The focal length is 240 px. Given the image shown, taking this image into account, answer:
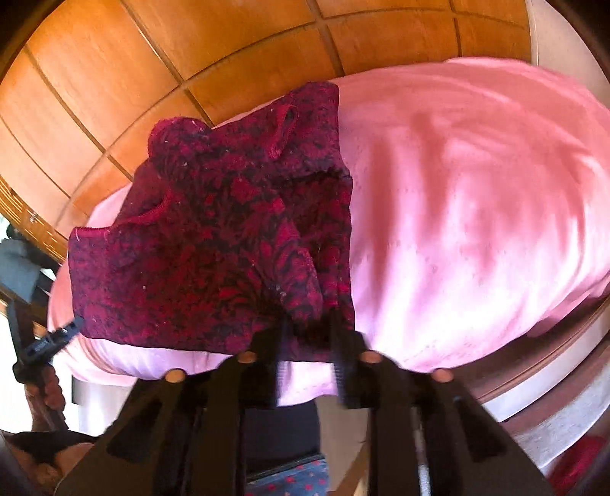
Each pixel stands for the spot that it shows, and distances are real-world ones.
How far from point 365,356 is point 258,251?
79mm

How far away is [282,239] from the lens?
0.407 ft

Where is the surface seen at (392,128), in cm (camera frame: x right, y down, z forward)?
(11.0, -15.6, 24.6)

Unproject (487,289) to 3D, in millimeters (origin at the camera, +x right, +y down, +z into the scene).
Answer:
(132, 25, 129)

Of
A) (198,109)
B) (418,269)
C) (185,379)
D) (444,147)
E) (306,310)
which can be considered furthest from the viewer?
(198,109)

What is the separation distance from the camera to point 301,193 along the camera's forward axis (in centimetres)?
19.5

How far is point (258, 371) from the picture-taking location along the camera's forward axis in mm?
76

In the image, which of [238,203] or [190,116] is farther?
[190,116]

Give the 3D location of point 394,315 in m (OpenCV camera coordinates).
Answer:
(0.062, 0.041, 0.147)

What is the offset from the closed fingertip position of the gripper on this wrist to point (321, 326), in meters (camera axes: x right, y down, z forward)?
(0.009, 0.000, -0.012)

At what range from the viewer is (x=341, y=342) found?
0.090 meters

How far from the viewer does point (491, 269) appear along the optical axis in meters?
0.131

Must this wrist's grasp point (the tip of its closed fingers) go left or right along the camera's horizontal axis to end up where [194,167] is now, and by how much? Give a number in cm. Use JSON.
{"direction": "left", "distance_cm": 7.4}

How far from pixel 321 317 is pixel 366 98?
1.185 ft

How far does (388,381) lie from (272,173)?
185 millimetres

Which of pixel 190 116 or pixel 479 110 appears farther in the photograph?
pixel 190 116

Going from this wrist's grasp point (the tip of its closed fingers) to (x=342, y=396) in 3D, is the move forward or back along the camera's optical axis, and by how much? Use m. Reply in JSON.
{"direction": "back", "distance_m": 0.060}

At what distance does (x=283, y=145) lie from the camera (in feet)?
0.692

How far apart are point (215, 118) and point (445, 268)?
23.89 inches

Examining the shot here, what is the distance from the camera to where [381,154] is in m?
0.225

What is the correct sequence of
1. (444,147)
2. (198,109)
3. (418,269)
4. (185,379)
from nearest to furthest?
(185,379), (418,269), (444,147), (198,109)

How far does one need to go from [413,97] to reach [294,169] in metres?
0.259

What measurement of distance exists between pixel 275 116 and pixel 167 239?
7.05 inches

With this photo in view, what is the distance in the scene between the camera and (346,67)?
1.385 ft

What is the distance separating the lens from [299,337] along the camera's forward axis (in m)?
0.118

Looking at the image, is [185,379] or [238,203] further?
[238,203]

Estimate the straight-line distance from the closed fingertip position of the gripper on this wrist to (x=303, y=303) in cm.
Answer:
1.8
